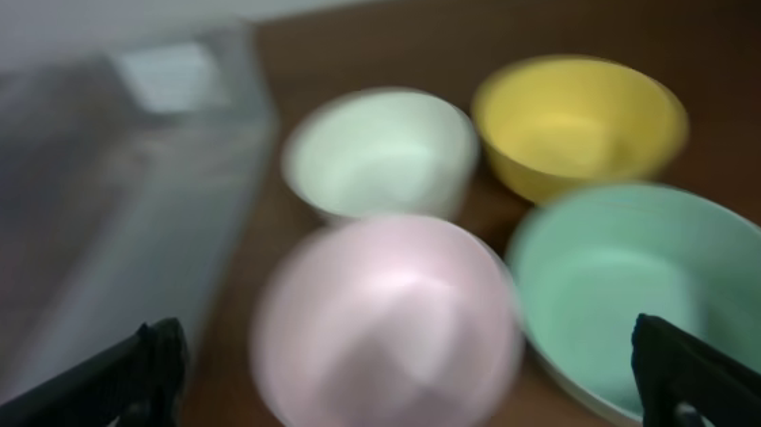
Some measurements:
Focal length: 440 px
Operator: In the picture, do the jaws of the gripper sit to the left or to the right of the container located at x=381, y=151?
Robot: right
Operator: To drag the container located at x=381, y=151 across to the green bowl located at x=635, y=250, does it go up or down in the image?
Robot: down
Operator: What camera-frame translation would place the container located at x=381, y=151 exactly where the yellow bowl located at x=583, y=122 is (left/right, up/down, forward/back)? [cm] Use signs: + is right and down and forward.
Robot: (15.5, -2.1, -1.0)
